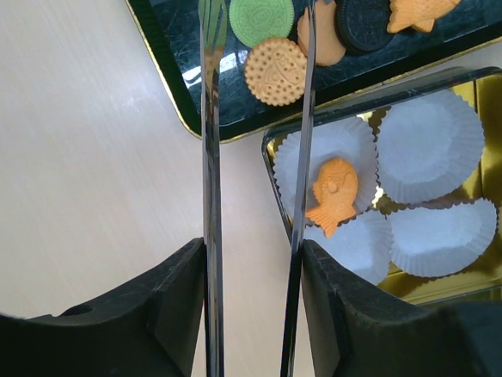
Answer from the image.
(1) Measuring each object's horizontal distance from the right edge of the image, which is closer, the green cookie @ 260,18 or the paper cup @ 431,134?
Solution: The paper cup.
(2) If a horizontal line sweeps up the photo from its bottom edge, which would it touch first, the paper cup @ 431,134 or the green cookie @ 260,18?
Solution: The paper cup.
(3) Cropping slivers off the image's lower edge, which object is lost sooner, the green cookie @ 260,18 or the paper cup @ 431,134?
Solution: The paper cup.
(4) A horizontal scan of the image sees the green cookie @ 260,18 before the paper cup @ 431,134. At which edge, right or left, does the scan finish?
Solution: Right.
